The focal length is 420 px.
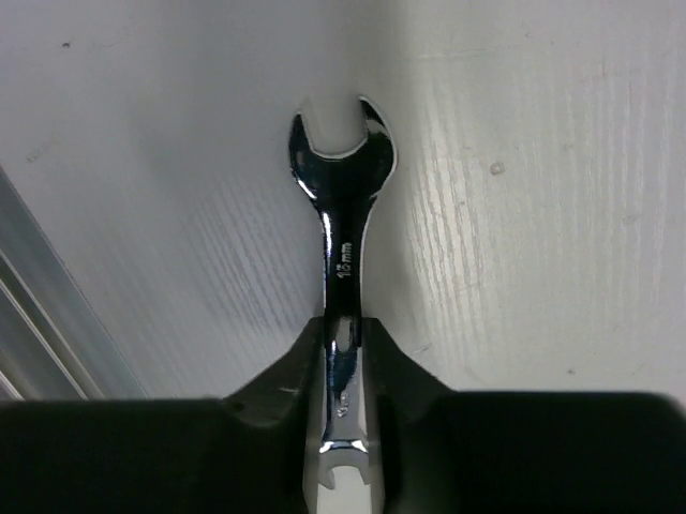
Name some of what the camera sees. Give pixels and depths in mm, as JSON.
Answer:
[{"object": "white table", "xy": [536, 213], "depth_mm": 131}, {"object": "flat silver wrench", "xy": [341, 213], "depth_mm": 123}]

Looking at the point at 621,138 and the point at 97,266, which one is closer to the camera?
the point at 621,138

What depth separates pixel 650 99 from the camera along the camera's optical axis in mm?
116

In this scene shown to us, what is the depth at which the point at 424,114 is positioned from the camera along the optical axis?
0.388 feet

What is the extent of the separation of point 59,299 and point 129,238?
39 mm

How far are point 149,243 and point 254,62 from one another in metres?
0.067

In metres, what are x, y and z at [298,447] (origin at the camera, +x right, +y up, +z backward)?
(-0.007, -0.028, -0.063)

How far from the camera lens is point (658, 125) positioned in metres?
0.119

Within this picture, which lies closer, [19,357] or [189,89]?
[189,89]

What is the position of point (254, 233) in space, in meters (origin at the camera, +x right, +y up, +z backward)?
(-0.030, 0.008, -0.136)

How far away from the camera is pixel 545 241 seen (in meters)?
0.135

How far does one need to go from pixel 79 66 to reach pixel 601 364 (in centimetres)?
19.8

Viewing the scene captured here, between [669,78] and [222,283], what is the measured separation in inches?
5.73

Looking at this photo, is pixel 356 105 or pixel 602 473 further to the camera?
pixel 356 105

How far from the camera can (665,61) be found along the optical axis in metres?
0.112

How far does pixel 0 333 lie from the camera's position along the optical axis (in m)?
0.155

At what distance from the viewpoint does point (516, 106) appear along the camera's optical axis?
0.118 meters

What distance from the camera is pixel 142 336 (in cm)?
15.4
